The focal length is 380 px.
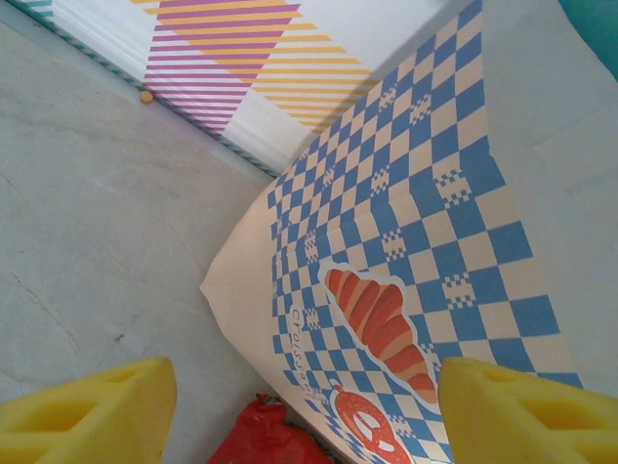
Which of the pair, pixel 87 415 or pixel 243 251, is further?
pixel 243 251

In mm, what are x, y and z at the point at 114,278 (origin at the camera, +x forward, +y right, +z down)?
(309, -159, 38)

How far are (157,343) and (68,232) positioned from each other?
0.375 ft

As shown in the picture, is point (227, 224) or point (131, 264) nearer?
point (131, 264)

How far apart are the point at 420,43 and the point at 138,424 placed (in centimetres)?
25.3

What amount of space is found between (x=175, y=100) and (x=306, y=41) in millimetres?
165

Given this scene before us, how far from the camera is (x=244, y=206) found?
15.02 inches

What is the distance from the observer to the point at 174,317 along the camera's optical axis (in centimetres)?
32.3

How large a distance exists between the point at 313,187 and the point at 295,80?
0.122 metres

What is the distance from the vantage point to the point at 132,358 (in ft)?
0.987

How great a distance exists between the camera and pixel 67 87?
329mm

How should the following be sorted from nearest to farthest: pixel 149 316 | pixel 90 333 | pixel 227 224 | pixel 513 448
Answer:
pixel 513 448, pixel 90 333, pixel 149 316, pixel 227 224

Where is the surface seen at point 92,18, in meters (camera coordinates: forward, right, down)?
(0.321, -0.184, -0.182)

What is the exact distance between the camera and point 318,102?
0.314 metres

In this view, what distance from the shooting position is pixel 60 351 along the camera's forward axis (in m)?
0.279

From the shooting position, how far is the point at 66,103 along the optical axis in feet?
1.068

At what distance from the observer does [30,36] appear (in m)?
0.328

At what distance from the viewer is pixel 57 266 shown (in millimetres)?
292

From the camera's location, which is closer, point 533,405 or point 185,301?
point 533,405

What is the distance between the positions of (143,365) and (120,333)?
0.251m

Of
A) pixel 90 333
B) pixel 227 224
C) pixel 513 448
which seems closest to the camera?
pixel 513 448

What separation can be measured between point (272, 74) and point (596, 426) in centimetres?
30.0

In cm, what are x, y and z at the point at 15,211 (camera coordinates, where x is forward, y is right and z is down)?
(28.8, -22.5, -1.6)
